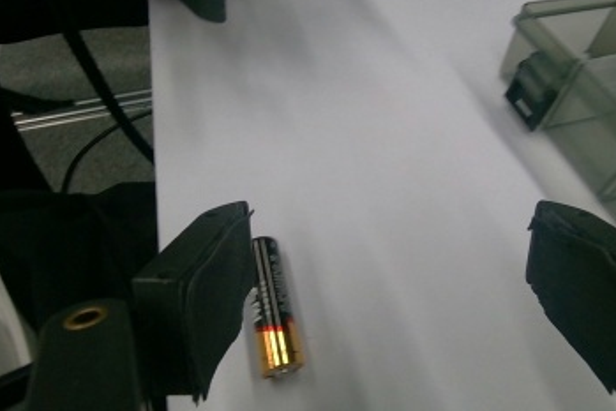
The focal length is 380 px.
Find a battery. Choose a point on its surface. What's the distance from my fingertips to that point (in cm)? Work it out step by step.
Where the fingertips would meet: pixel (386, 228), depth: about 11.2 cm
Battery: pixel (277, 336), depth: about 12.7 cm
Forward = object depth - fingertip depth = 12.7 - 11.2 = 1.5 cm
Right of the fingertips: about -3.5 cm
Down from the fingertips: about 3.7 cm
Total distance = sqrt(forward^2 + right^2 + down^2) = sqrt(1.5^2 + (-3.5)^2 + 3.7^2) = 5.3 cm
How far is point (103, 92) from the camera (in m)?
0.330
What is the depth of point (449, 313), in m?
0.147
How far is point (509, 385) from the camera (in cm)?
13.3
